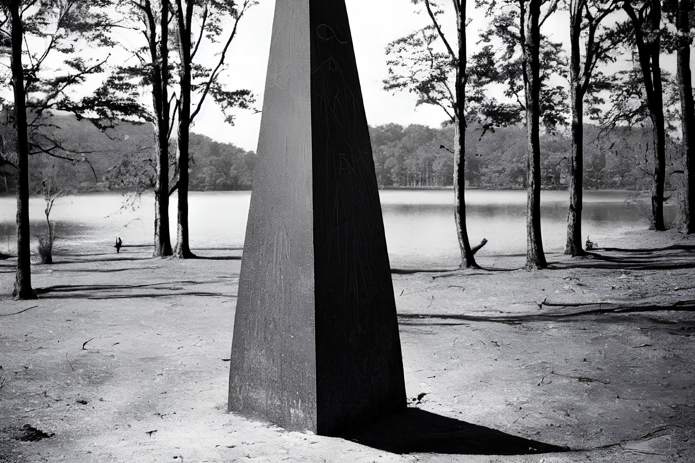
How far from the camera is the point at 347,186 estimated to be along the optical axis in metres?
4.27

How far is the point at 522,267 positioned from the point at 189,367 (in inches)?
368

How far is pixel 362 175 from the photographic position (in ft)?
14.5

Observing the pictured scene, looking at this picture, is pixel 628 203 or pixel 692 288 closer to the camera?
pixel 692 288

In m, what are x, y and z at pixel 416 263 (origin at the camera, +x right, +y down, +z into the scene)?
(1.97, 0.92, 16.08)

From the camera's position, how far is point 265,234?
4.30 m

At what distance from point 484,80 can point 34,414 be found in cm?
1416

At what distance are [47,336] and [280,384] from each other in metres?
5.10

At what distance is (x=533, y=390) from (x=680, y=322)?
3654 mm

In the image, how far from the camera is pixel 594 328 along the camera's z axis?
780 cm

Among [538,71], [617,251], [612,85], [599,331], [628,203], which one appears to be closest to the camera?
[599,331]

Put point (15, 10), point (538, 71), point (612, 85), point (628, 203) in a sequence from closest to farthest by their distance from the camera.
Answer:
point (15, 10) < point (538, 71) < point (612, 85) < point (628, 203)

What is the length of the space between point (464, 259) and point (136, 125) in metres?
12.8

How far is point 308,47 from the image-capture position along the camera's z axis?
4.12 metres

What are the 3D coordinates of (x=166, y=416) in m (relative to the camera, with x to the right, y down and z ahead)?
(-1.48, 1.51, 4.61)

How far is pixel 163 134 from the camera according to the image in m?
17.0

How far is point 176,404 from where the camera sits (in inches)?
194

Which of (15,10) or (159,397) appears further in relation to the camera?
(15,10)

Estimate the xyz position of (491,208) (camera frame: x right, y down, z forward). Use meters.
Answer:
(11.78, -1.88, 46.16)

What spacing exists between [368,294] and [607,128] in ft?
67.6

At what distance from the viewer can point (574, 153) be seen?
14023mm

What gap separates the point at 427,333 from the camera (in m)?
7.87

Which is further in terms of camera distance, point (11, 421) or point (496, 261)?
point (496, 261)
